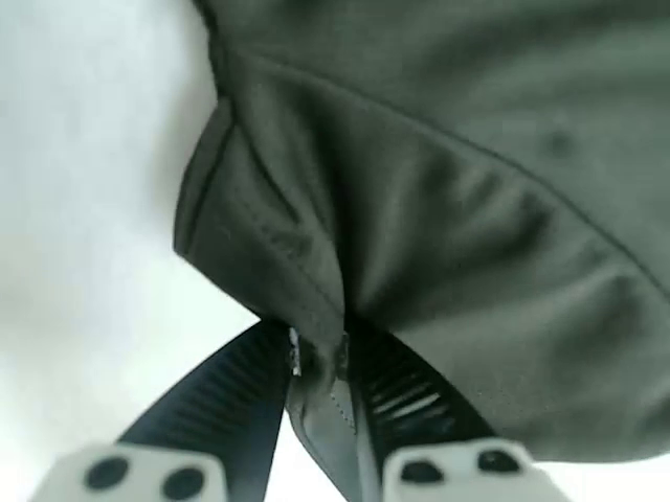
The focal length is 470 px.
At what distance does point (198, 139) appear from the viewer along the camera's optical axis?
0.331 ft

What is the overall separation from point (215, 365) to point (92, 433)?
0.07 meters

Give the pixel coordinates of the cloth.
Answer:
[439, 178]

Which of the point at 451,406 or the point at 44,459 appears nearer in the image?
the point at 451,406

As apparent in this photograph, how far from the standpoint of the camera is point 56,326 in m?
0.13

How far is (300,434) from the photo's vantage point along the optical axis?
0.14 meters

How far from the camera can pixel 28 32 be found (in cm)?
9.2

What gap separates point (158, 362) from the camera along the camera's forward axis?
132 mm

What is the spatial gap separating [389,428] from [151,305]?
0.234 ft

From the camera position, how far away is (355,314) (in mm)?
127

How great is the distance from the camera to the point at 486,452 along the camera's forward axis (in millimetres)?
77

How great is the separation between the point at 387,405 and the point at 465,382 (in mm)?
57

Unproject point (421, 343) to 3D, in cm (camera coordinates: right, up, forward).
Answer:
(2.1, -2.6, 13.4)

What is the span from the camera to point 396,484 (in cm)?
7.0

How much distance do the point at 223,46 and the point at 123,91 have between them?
2.3cm

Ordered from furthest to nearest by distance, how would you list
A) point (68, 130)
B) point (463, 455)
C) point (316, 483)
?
1. point (316, 483)
2. point (68, 130)
3. point (463, 455)

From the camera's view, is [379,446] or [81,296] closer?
[379,446]

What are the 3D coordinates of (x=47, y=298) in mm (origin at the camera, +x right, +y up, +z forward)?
(-78, -12, 123)
